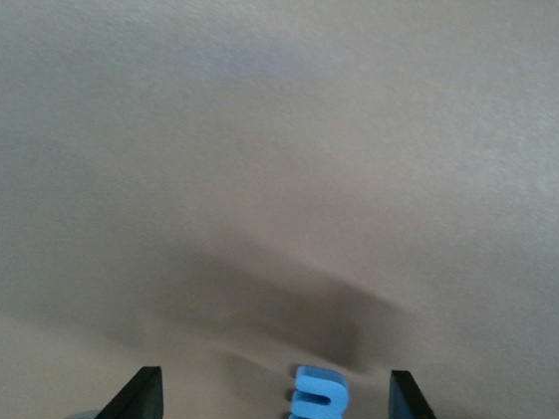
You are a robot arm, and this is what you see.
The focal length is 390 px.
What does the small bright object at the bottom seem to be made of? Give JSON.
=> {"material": "plastic or foam"}
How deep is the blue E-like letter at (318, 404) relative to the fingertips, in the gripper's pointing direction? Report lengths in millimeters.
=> 5 millimeters
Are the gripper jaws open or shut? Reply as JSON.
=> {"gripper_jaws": "open"}
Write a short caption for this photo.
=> A blue letter-like shape sits between two dark gripper fingers on a plain greyish-beige surface.
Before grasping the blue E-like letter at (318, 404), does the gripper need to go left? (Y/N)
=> N
